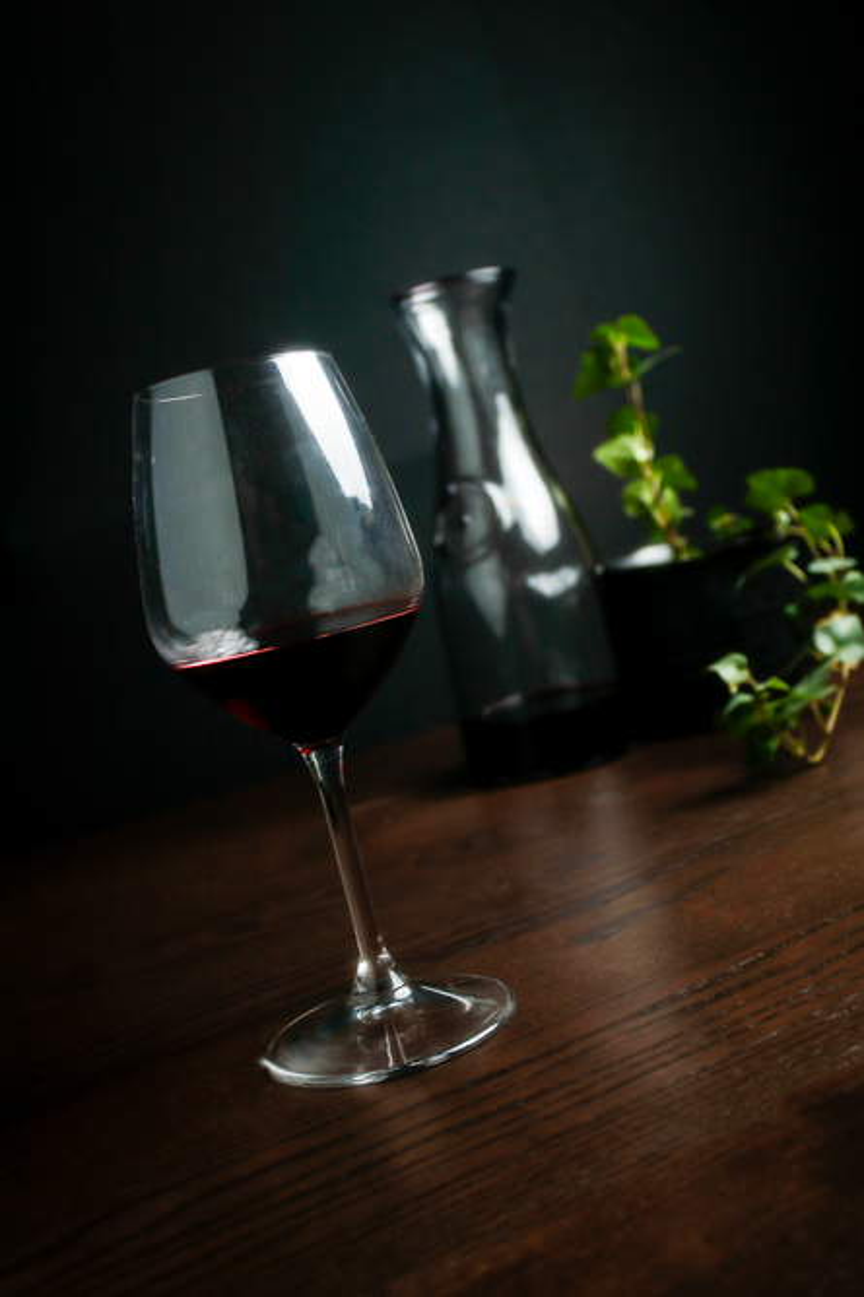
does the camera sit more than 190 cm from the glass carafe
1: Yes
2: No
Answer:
2
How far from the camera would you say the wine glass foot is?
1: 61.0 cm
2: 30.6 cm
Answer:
1
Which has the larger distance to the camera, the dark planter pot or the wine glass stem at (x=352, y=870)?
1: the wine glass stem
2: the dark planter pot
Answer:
2
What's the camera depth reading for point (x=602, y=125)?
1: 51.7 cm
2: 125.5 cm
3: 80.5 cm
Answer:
2
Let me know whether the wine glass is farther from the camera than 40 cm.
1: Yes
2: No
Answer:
1
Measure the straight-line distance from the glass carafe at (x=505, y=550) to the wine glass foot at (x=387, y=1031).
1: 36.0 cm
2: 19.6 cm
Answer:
1
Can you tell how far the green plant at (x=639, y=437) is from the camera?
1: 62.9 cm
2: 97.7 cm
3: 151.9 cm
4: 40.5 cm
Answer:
2
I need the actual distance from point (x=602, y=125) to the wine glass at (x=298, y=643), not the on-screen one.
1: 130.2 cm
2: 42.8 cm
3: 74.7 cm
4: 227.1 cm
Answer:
3
